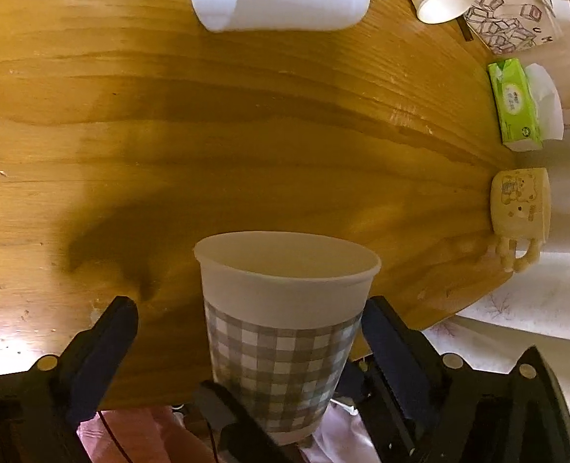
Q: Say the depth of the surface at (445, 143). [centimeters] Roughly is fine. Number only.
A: 25
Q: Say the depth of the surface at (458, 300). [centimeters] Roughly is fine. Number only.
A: 29
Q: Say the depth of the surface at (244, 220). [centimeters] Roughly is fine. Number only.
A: 15
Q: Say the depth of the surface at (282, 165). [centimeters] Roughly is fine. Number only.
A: 16
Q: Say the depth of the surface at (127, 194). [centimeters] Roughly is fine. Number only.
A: 12
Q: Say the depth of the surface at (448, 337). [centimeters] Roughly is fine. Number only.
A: 59
